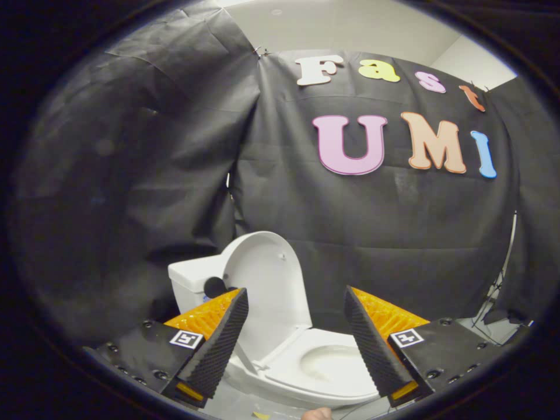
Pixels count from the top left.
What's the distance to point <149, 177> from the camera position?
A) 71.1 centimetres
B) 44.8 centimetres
B) 44.8 centimetres

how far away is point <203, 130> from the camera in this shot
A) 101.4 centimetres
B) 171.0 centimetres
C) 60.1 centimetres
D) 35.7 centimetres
C) 60.1 centimetres

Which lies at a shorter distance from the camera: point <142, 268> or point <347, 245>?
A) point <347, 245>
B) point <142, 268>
B) point <142, 268>

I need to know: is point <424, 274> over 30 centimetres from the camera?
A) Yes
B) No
A) Yes

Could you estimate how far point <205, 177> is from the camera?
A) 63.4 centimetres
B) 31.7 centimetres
A) 63.4 centimetres

